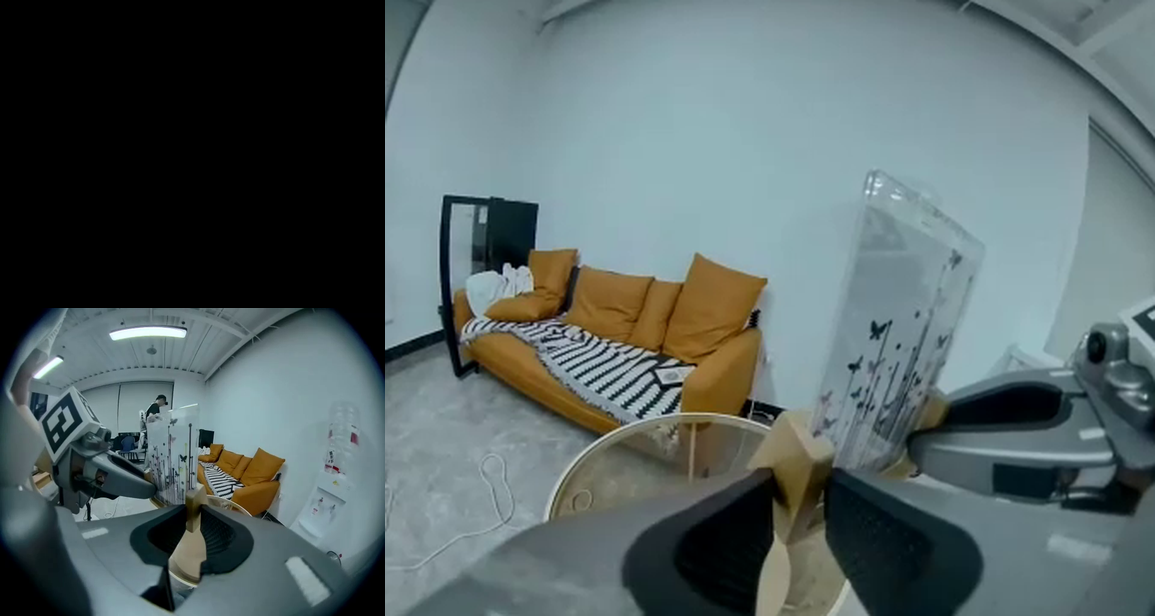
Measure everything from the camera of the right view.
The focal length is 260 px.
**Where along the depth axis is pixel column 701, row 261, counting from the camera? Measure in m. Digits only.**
1.209

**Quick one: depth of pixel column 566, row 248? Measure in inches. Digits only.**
56.2

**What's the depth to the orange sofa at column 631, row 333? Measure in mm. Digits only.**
1134

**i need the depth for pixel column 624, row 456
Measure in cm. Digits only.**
60.6

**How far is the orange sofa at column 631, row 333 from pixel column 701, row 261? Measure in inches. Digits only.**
18.5

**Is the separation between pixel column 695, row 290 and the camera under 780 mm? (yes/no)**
no

